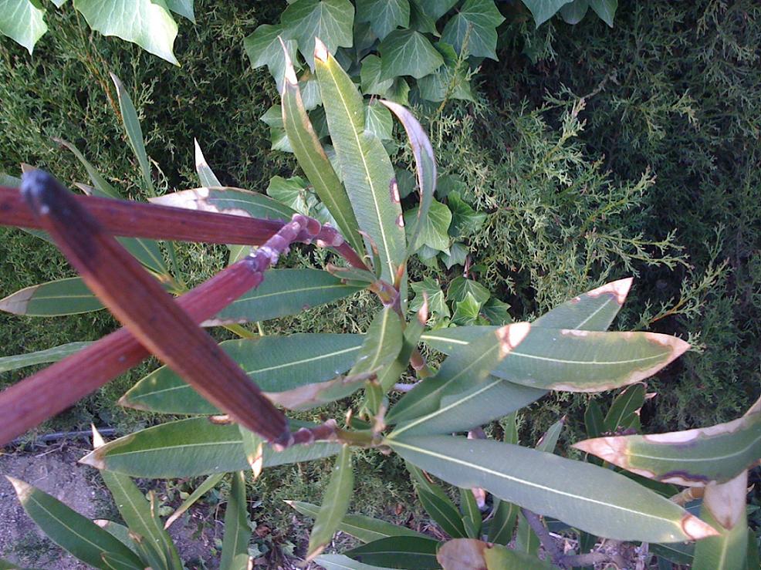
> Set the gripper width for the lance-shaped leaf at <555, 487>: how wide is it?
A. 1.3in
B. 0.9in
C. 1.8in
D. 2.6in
B. 0.9in
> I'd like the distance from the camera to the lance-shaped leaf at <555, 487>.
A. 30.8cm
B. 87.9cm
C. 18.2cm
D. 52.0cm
A. 30.8cm
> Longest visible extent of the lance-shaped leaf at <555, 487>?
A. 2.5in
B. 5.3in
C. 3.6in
B. 5.3in
